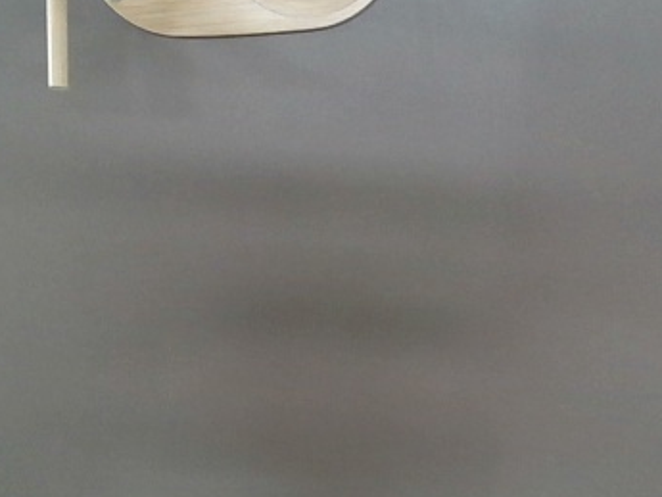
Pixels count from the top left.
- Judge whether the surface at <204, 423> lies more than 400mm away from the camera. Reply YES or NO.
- YES
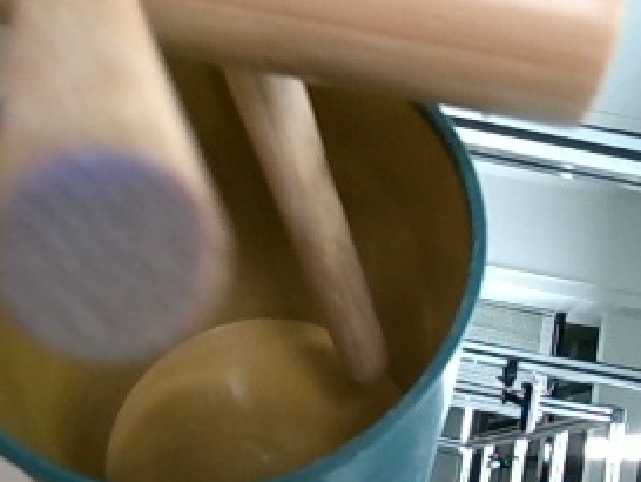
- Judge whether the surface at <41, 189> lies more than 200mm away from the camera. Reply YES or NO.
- NO
